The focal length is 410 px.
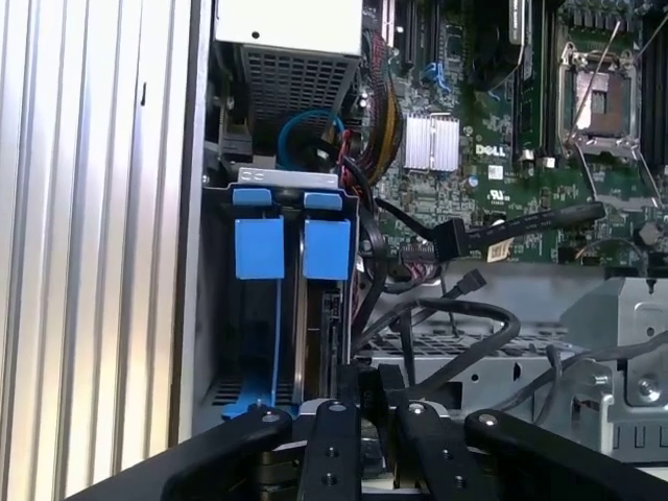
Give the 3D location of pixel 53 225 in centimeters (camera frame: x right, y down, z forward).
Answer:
(-21.3, -2.2, 31.0)

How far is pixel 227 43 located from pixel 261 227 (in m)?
0.078

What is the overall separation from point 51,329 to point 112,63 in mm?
211

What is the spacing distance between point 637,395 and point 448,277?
14.8 centimetres

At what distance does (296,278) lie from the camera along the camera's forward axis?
192mm

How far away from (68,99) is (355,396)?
0.324m

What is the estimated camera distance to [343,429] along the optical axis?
0.101 m

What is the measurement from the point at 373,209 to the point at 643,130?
28.6cm

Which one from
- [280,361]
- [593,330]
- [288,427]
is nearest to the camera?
[288,427]

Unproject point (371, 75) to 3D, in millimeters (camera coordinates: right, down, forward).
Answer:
(22, -110, 251)

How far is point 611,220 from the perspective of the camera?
0.357m

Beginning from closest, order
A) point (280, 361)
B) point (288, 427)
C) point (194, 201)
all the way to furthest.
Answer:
point (288, 427) < point (194, 201) < point (280, 361)

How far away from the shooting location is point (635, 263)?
1.179 feet

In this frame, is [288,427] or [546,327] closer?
[288,427]

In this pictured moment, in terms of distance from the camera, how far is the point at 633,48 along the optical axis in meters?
0.360

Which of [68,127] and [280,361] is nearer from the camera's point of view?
[280,361]

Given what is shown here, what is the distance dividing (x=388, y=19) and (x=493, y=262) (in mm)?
212

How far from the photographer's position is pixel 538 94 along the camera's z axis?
31.6 cm

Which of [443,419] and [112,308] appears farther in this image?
[112,308]

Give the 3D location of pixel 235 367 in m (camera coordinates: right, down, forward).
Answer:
(-0.072, 0.082, 0.297)

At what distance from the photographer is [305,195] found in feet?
0.598

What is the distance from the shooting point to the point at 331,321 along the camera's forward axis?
0.189 meters

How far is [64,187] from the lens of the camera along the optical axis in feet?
1.024
